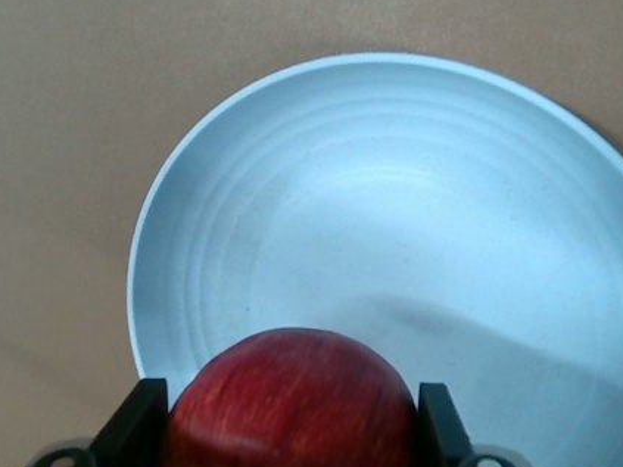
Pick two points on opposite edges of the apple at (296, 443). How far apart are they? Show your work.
True span ≈ 6.0 cm
Endpoints: (164, 443), (417, 443)
Apparent span = 417 - 164 = 253 px
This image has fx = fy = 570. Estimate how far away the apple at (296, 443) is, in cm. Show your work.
Distance from the camera = focal length * true span / apparent span = 570 * 6.0 / 253 = 13.5 cm
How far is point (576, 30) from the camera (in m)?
0.174
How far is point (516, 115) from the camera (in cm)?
17.0
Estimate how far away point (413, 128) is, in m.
0.188
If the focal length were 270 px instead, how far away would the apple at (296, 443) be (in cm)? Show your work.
Distance from the camera = focal length * true span / apparent span = 270 * 6.0 / 253 = 6.4 cm
